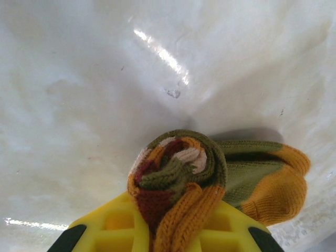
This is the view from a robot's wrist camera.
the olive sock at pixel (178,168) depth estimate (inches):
3.0
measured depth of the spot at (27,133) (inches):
2.9
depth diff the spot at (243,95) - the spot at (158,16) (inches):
1.3
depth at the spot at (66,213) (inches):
4.2
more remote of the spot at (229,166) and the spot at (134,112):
spot at (229,166)
